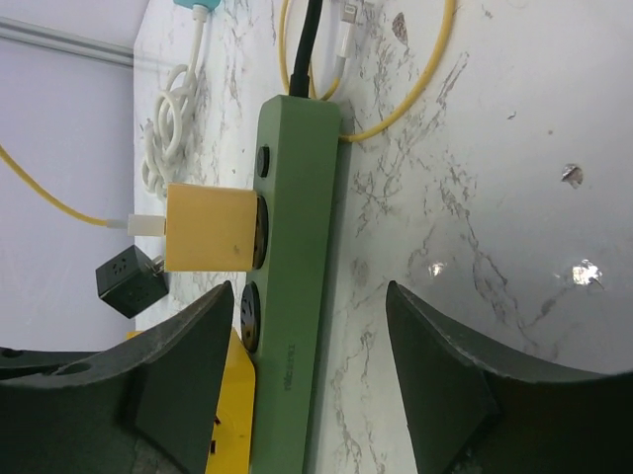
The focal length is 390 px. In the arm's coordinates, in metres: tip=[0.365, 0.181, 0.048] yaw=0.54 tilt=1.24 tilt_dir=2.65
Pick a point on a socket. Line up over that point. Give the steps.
Socket: pixel (131, 280)
Spot straight below the gripper: (380, 288)
Error right in the image ≈ -0.386 m
Error up in the image ≈ -0.003 m
Image right, in the arm's axes = (cos(yaw), sin(yaw)) = (cos(0.54), sin(0.54)) = (0.858, 0.514)
Image up, in the arm's axes = (-sin(yaw), cos(yaw)) = (-0.514, 0.858)
Move = error right · image right + error up · image up = -0.386 · (0.858, 0.514) + (-0.003) · (-0.514, 0.858) = (-0.330, -0.201) m
Goal = tip + move = (0.365, 0.181) + (-0.330, -0.201) = (0.035, -0.020) m
Distance to move = √((-0.330)² + (-0.201)²) = 0.386 m
Lined up to begin with (within 0.02 m)? 0.386 ≥ 0.02, so no
